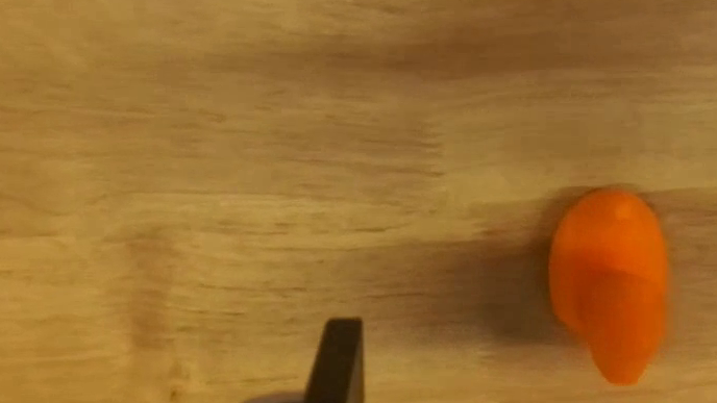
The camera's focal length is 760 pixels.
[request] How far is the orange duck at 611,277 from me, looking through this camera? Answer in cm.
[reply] I'd estimate 21.8 cm.
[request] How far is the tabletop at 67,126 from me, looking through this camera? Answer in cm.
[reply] I'd estimate 24.8 cm.
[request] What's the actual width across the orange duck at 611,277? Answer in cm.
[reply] Approximately 3.6 cm.
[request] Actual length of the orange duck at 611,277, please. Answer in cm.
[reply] About 5.9 cm, I think.
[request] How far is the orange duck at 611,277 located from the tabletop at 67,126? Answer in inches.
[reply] It's about 7.0 in.
